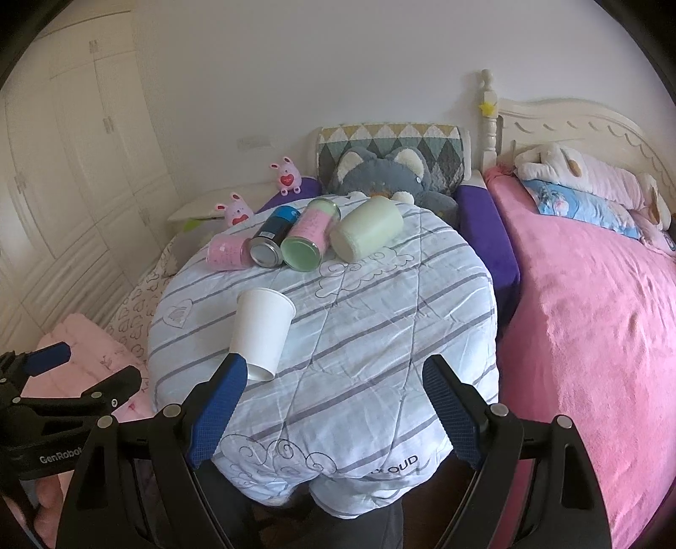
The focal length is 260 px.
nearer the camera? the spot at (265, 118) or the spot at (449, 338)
The spot at (449, 338)
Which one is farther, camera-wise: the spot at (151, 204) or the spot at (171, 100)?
The spot at (151, 204)
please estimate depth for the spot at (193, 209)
1.52 m
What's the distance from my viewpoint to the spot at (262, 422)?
0.23 m
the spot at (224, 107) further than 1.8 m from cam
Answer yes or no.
No
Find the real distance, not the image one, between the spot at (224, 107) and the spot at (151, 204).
0.97 m
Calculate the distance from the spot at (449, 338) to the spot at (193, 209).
1.75 m
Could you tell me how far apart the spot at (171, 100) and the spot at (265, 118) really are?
0.86 m
